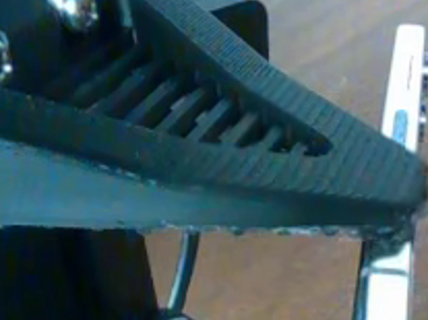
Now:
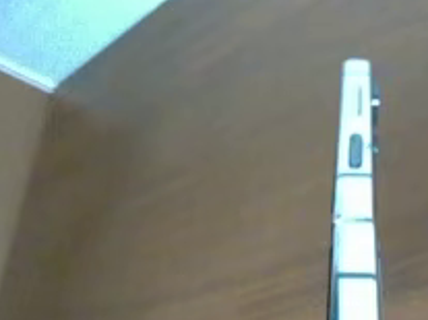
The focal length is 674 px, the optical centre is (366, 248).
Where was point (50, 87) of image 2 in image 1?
hidden
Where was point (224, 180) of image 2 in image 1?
hidden
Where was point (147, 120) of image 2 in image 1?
hidden
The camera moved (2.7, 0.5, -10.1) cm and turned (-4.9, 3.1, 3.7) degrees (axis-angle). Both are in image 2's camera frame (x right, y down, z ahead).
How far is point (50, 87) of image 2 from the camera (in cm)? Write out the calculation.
Match in image 1: hidden, so can't triangulate
Estimated depth ≈ 97.1 cm
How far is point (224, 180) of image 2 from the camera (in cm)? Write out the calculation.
Match in image 1: hidden, so can't triangulate
Estimated depth ≈ 56.8 cm
